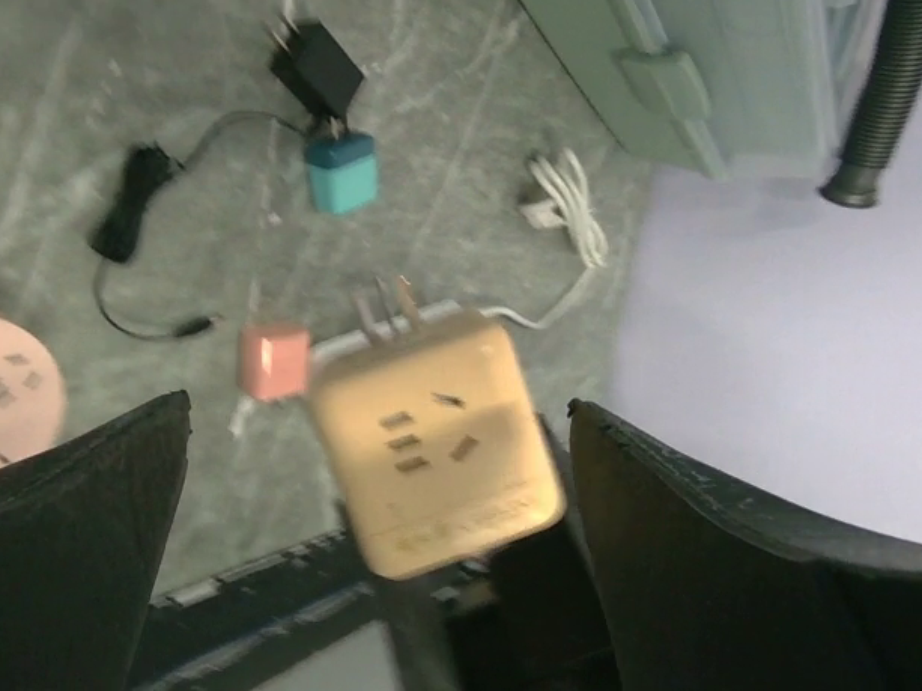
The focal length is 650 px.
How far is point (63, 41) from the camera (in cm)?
30.3
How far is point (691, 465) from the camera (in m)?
0.102
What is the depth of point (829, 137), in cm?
60.6
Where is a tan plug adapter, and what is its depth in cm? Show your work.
Position in the image: (421, 405)
Edge pixels: (397, 333), (473, 556)
Apparent span = sqrt((473 - 397)**2 + (556 - 333)**2) = 236 px
Actual span ~ 6.3 cm
Depth = focal length * actual span / apparent span = 650 * 6.3 / 236 = 17.4 cm
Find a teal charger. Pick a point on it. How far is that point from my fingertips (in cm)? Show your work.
Where the fingertips would meet: pixel (377, 410), depth ~ 14.9 cm
Teal charger: pixel (342, 163), depth ~ 41.1 cm
Ahead = object depth - fingertip depth = 41.1 - 14.9 = 26.2 cm
Right of the fingertips ~ -3.3 cm
Down from the fingertips ~ -12.5 cm
Total distance = sqrt(ahead**2 + right**2 + down**2) = sqrt(26.2**2 + (-3.3)**2 + (-12.5)**2) = 29.2 cm
